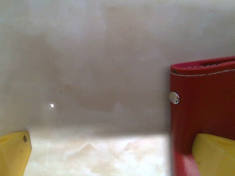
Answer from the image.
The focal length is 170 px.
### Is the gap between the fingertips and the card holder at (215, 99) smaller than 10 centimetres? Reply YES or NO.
YES

